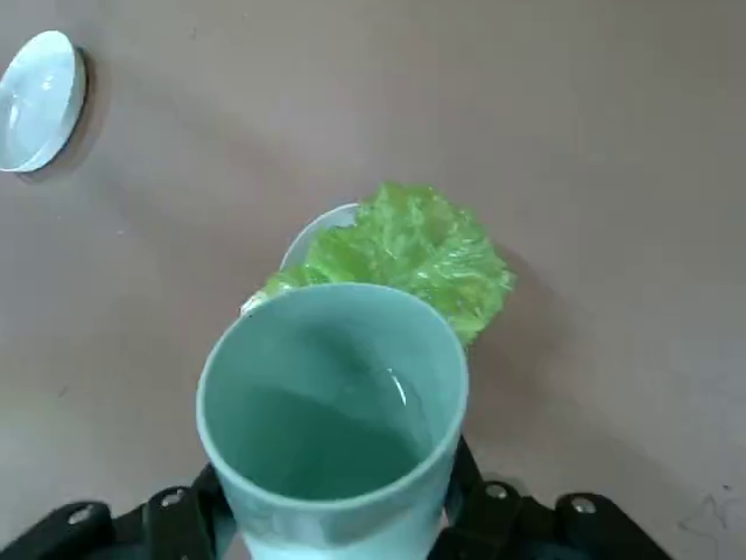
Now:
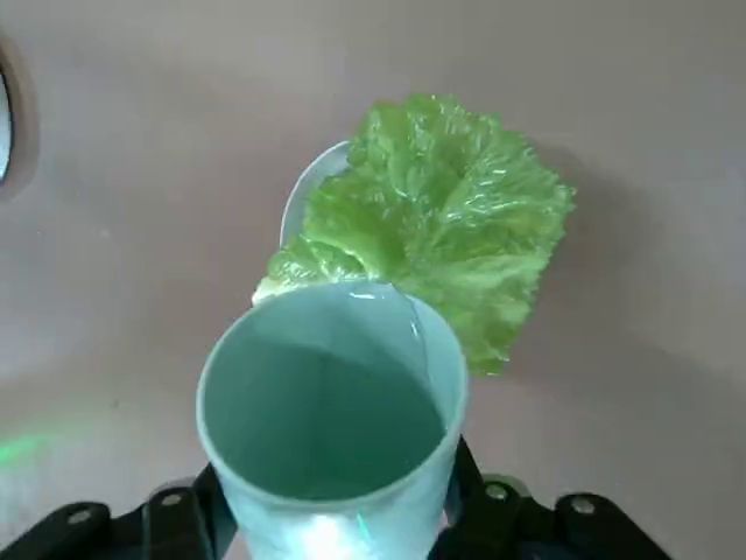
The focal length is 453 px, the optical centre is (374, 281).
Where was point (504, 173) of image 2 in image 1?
[467, 251]
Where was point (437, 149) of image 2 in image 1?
[424, 226]
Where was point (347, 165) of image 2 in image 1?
[352, 222]
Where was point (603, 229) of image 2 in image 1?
[536, 323]
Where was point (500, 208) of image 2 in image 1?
[459, 276]
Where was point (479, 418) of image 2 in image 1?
hidden
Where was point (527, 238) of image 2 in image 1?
[474, 307]
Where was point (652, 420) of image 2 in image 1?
[547, 493]
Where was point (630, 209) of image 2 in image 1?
[558, 312]
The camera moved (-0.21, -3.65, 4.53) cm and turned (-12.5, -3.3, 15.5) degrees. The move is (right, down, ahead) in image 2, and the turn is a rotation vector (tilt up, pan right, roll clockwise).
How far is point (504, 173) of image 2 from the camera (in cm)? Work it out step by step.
Match in image 1: (467, 251)
Lens distortion: small
With the camera's turn undone = (467, 251) rotated by (12.5, 3.3, -15.5) degrees = (473, 119)
Disparity in y = 119 - 173 = -54 px
Pixels from centre = 119 - 281 = -162 px
Depth = (focal length × move down - pixels from centre × move ahead) / disparity = (453 × (-3.65) - (-162) × 4.53) / (-54) = (-1653.45 - (-733.86)) / (-54) = -919.59 / (-54) = 17.0 cm
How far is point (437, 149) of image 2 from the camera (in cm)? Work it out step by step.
Match in image 1: (424, 226)
Lens distortion: small
With the camera's turn undone = (424, 226) rotated by (12.5, 3.3, -15.5) degrees = (422, 106)
Disparity in y = 106 - 149 = -43 px
Pixels from centre = 106 - 281 = -175 px
Depth = (focal length × move down - pixels from centre × move ahead) / disparity = (453 × (-3.65) - (-175) × 4.53) / (-43) = (-1653.45 - (-792.75)) / (-43) = -860.7 / (-43) = 20.0 cm
